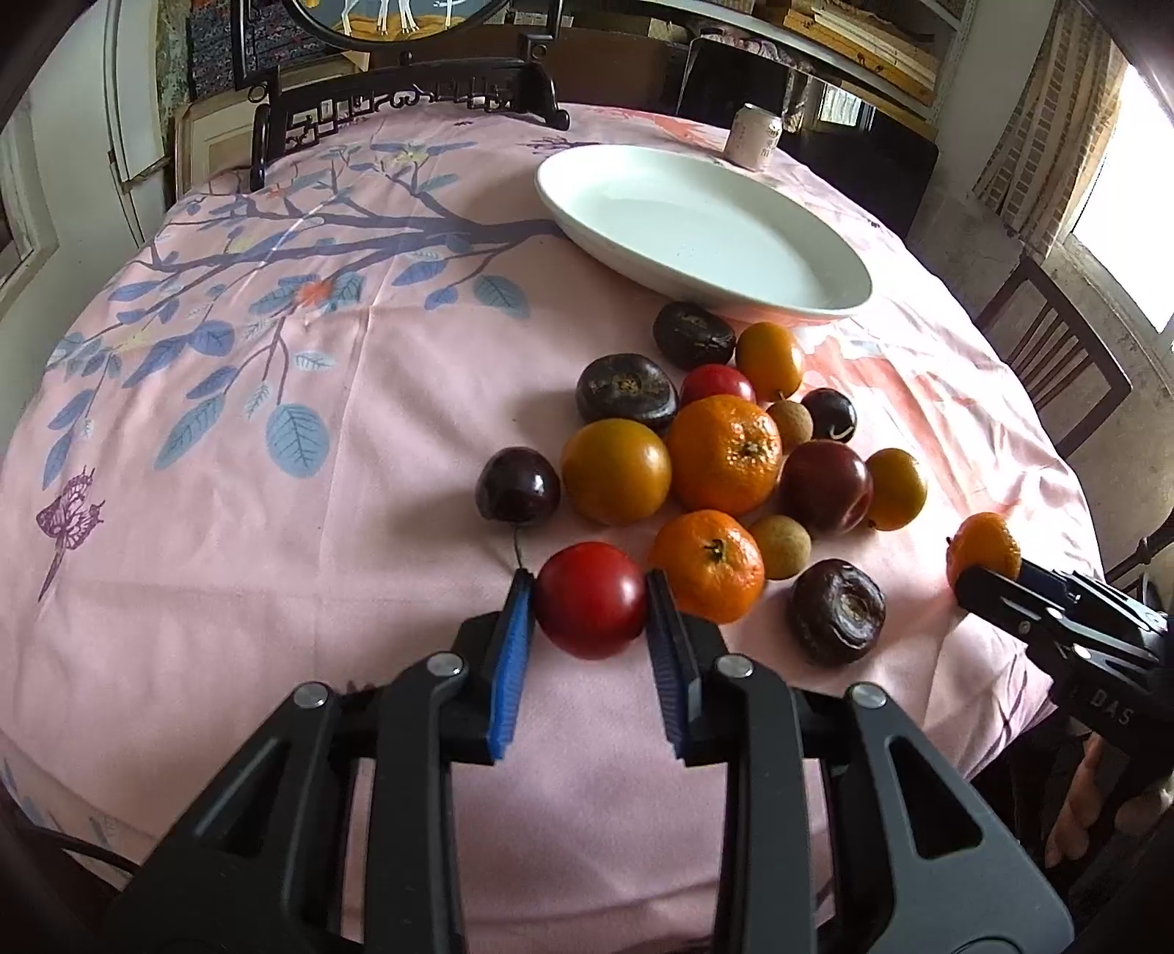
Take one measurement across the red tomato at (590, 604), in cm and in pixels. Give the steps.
Real size ≈ 3.2 cm
Opposite edges: (590, 541), (590, 660)
Size in the image = 660 - 541 = 119 px
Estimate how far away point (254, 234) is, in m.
0.248
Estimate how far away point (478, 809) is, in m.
0.096
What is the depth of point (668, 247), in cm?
27.3
